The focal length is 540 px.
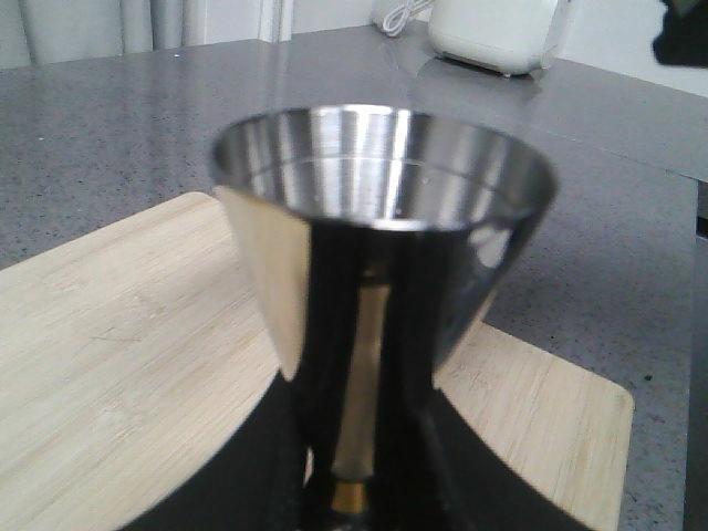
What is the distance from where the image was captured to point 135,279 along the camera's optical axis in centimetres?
26.9

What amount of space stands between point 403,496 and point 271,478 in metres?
0.017

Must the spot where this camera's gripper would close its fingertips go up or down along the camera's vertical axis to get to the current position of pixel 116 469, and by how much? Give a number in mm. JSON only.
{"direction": "down", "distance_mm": 43}

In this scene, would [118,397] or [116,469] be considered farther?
[118,397]

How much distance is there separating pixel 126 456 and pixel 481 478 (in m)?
0.159

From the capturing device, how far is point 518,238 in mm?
67

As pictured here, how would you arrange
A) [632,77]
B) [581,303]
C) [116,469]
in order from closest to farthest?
[116,469] < [581,303] < [632,77]

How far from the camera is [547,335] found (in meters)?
0.321

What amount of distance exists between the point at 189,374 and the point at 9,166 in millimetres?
254

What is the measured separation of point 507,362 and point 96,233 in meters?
0.224

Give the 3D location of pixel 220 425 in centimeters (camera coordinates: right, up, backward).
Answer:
(-5.0, -6.9, -20.6)

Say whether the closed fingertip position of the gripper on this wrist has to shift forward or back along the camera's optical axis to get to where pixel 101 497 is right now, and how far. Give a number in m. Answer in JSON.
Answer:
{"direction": "forward", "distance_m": 0.059}

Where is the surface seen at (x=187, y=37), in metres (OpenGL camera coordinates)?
(-0.222, 0.274, -0.731)

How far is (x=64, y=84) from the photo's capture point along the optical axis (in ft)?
1.746

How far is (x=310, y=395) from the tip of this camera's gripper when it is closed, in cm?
4.0

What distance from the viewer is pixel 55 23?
1.895 feet

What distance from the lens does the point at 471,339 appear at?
27.6 cm

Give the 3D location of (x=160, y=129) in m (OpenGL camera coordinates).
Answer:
(-0.169, 0.099, -0.479)

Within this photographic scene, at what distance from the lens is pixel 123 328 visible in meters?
0.240

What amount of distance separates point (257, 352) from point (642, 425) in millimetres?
191

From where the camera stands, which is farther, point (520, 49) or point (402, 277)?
point (520, 49)

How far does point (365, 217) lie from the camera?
10.3 centimetres

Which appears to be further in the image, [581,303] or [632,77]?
[632,77]

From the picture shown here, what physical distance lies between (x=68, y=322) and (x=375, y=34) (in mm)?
912

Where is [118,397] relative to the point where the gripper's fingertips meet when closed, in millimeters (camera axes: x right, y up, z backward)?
(-89, -26, -93)

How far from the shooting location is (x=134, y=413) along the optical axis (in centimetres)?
20.4

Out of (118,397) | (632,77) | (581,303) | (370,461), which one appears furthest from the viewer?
(632,77)
